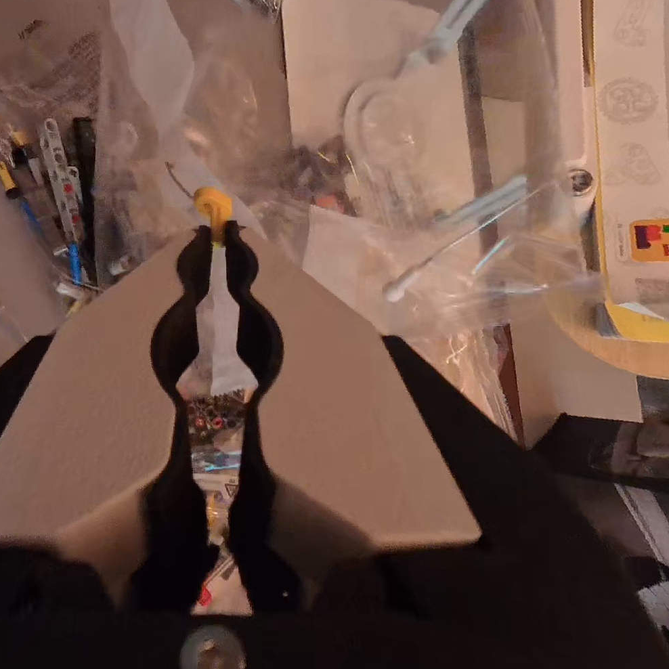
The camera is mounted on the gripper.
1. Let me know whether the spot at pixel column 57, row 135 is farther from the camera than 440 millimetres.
no
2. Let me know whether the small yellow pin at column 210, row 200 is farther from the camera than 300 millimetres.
no
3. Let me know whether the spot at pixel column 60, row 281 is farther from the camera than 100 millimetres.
yes
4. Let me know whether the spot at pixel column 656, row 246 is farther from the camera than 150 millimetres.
yes
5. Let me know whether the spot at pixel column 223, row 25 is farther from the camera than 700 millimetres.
no
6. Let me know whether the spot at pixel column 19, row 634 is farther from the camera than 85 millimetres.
no
